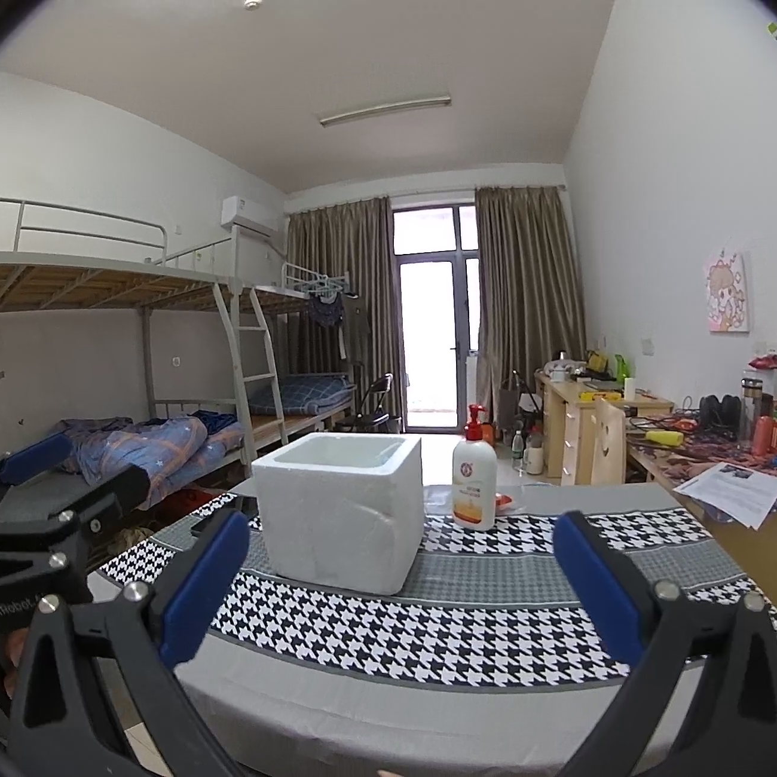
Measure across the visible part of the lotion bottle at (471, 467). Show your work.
True size ≈ 6.7 cm
Opposite edges: (452, 467), (496, 467)
Size in pixels = 496 - 452 = 44 px
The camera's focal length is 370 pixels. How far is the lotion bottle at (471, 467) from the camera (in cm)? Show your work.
Distance from the camera = focal length × true size / size in pixels = 370 × 6.7 / 44 = 56.3 cm
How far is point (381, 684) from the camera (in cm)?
25.9
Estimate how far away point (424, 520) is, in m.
0.587
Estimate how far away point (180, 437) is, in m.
1.499
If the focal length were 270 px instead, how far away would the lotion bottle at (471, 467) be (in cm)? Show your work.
Distance from the camera = focal length × true size / size in pixels = 270 × 6.7 / 44 = 41.1 cm
